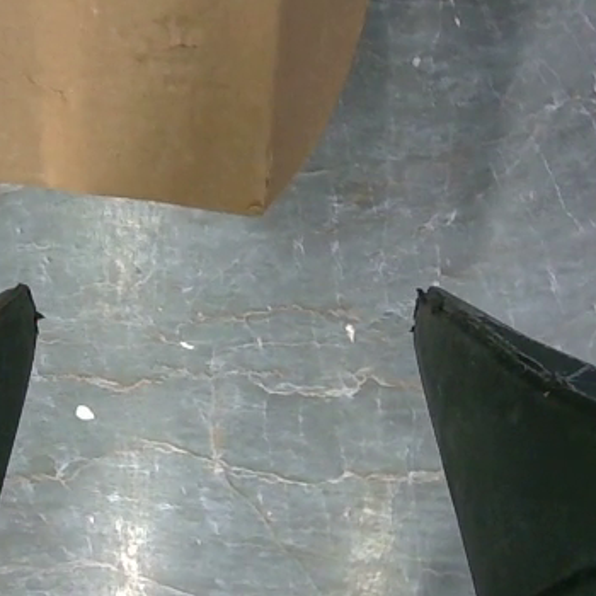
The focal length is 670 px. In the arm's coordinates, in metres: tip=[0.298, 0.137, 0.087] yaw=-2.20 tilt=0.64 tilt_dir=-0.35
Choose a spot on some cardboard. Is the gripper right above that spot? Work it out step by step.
Cardboard: pixel (114, 7)
Spot straight below the gripper: (270, 217)
Offset right in the picture ≈ -0.022 m
Offset up in the picture ≈ 0.063 m
Picture right, in the arm's axes = (cos(yaw), sin(yaw)) = (cos(-2.20), sin(-2.20)) = (-0.589, -0.808)
Picture up, in the arm's axes = (-sin(yaw), cos(yaw)) = (0.808, -0.589)
Move = offset right * picture right + offset up * picture up = -0.022 * (-0.589, -0.808) + 0.063 * (0.808, -0.589) = (0.064, -0.019) m
Target = tip + move = (0.298, 0.137) + (0.064, -0.019) = (0.362, 0.118) m
Distance to move = sqrt(0.064^2 + (-0.019)^2) = 0.067 m
Lined up (within 0.02 m)? 0.067 >= 0.02, so no
